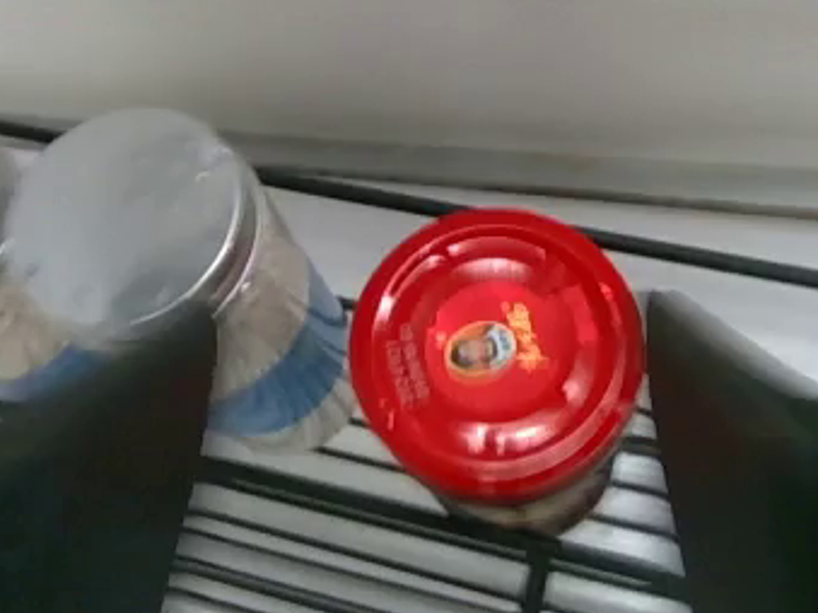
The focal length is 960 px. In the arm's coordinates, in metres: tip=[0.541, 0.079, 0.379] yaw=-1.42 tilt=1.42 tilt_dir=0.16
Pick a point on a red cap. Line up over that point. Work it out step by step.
Red cap: pixel (498, 343)
Where the gripper would land: (471, 443)
Offset right in the image ~ 0.006 m
Offset up in the image ~ 0.022 m
Image right, in the arm's axes = (cos(yaw), sin(yaw)) = (cos(-1.42), sin(-1.42)) = (0.150, -0.989)
Image up, in the arm's axes = (-sin(yaw), cos(yaw)) = (0.989, 0.150)
Move = offset right * image right + offset up * image up = 0.006 * (0.150, -0.989) + 0.022 * (0.989, 0.150) = (0.023, -0.003) m
Goal = tip + move = (0.541, 0.079) + (0.023, -0.003) = (0.564, 0.076) m
Distance to move = sqrt(0.023**2 + (-0.003)**2) = 0.023 m
Lined up already (within 0.02 m)? 0.023 >= 0.02, so no
